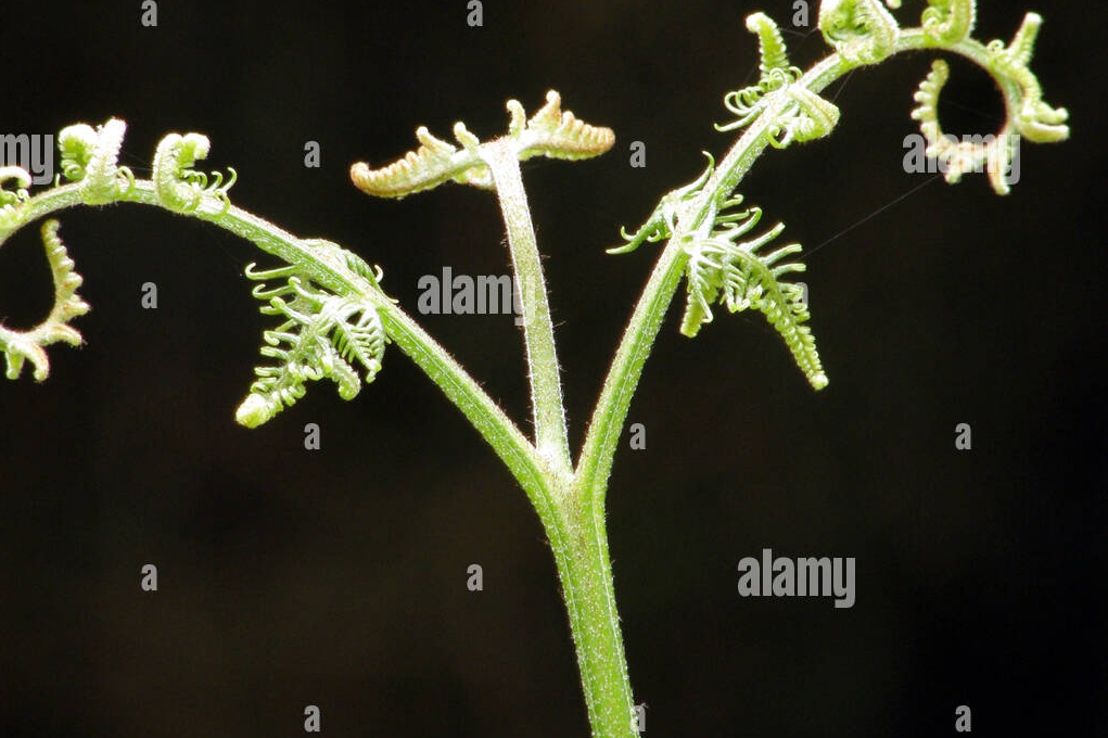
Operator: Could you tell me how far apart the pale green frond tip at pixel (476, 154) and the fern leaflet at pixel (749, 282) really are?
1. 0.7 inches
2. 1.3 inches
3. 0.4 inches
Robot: 2.
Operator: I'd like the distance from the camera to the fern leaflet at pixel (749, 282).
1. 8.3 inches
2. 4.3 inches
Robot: 1.
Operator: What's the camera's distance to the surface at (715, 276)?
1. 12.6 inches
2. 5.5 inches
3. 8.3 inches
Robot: 3.
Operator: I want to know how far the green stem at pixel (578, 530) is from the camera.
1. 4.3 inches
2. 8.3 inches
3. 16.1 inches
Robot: 2.
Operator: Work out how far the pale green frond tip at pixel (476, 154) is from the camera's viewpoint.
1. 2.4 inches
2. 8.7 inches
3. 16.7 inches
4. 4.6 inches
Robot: 2.
